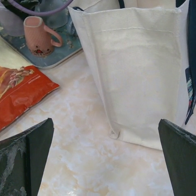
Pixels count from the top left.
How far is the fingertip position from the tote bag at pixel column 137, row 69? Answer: roughly 15.0 centimeters
